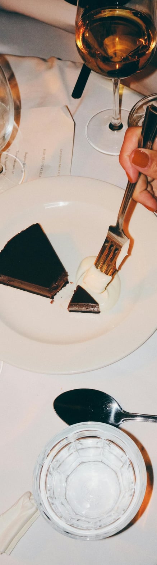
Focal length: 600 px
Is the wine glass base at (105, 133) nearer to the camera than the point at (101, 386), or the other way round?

Between the point at (101, 386) and the wine glass base at (105, 133), the lens is nearest to the point at (101, 386).

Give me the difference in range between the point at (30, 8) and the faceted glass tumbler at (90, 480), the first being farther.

Taking the faceted glass tumbler at (90, 480) as the reference, the point at (30, 8) is farther away by 22.8 cm.

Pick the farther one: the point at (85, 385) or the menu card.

Of the point at (85, 385) and the menu card, the more distant from the viewpoint is the menu card.

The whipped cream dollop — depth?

Along the camera's viewing axis, the whipped cream dollop is 52.9 cm out.

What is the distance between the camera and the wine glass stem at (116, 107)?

The distance between the lens and the wine glass stem at (116, 107) is 60.2 cm.

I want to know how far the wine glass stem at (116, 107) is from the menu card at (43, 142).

Going straight from the wine glass stem at (116, 107) to the menu card at (43, 142) covers 8.2 cm.

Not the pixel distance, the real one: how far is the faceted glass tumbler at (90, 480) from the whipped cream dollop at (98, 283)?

The faceted glass tumbler at (90, 480) and the whipped cream dollop at (98, 283) are 16.5 cm apart.

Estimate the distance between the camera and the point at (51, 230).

The estimated depth of the point at (51, 230) from the camera is 57.4 cm.

